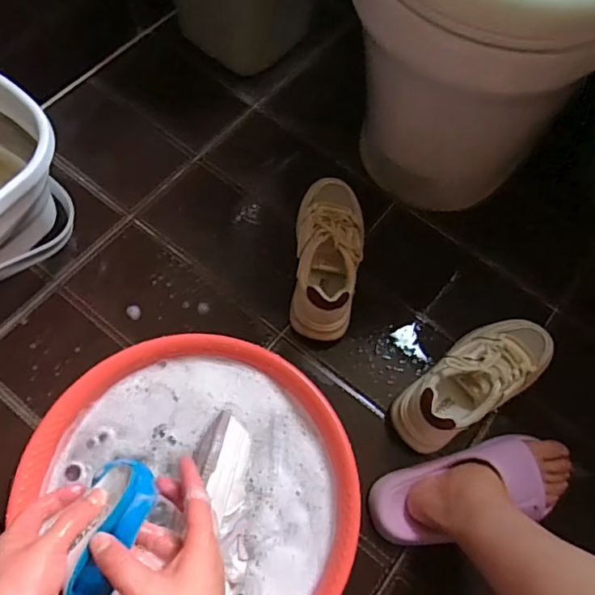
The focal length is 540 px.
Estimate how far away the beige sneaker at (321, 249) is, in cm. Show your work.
Edges: (334, 178), (321, 341)
Physical size across the view ≈ 23.7 cm
Size in pixels = √((334 − 321)² + (341 − 178)²) = 164 px
Depth = focal length × physical size ÷ size in pixels = 540 × 23.7 ÷ 164 = 78.0 cm
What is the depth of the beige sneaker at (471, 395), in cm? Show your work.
Edges: (395, 431), (543, 327)
Physical size across the view ≈ 23.9 cm
Size in pixels = √((543 − 395)² + (431 − 327)²) = 181 px
Depth = focal length × physical size ÷ size in pixels = 540 × 23.9 ÷ 181 = 71.3 cm
